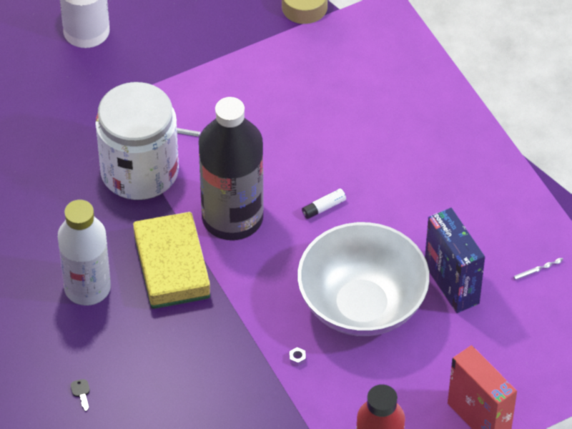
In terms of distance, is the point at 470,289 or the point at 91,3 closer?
the point at 470,289

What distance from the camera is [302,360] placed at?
2.582 metres

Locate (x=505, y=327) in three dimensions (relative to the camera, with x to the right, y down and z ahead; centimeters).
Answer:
(23.6, 12.2, 261.6)

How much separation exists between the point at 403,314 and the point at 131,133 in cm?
35.3

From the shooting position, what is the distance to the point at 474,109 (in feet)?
9.163

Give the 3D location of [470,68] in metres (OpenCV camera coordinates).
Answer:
(0.282, -0.223, 3.714)

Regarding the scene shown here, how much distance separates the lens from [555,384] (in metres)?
2.574

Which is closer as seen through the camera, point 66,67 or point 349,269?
point 349,269

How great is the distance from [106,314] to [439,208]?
391mm

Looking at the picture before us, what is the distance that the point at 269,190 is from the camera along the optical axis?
2.724 meters

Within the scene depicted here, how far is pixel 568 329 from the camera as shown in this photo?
8.577 feet

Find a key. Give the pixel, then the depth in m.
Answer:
(81, 391), 2.564 m

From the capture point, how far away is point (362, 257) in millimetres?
2651

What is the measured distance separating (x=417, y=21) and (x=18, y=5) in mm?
473

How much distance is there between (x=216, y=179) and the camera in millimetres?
2598

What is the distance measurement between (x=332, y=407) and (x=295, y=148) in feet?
1.138

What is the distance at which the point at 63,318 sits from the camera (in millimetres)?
2622

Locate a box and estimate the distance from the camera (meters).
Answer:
(480, 392), 2.473 meters
